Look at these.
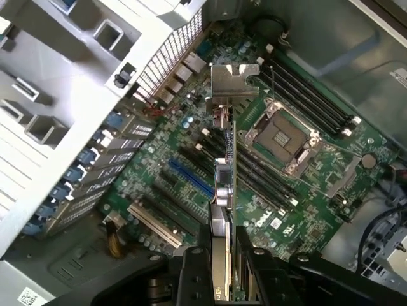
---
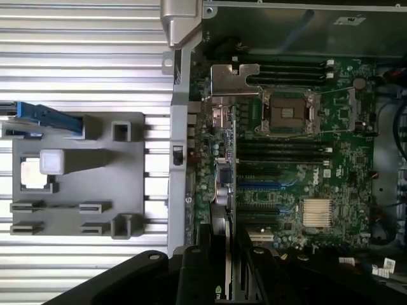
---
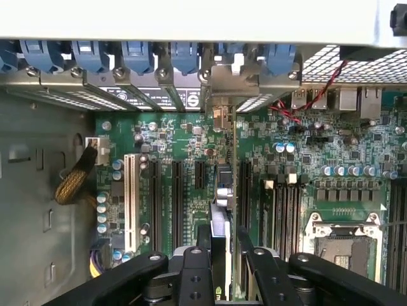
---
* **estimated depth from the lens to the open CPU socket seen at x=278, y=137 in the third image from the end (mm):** 335
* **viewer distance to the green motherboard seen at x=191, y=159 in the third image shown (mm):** 229
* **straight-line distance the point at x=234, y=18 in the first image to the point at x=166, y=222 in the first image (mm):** 267
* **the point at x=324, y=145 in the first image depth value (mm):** 333
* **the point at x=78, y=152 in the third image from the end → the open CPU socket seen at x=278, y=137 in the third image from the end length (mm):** 245
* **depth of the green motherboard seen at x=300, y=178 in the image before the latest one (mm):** 398
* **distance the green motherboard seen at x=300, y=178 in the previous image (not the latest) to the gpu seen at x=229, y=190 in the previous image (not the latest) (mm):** 288
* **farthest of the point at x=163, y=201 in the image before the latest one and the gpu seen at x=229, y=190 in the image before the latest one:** point at x=163, y=201 in the image before the latest one
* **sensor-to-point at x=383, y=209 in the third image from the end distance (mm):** 343
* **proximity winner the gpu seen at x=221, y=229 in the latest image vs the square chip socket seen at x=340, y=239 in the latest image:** gpu
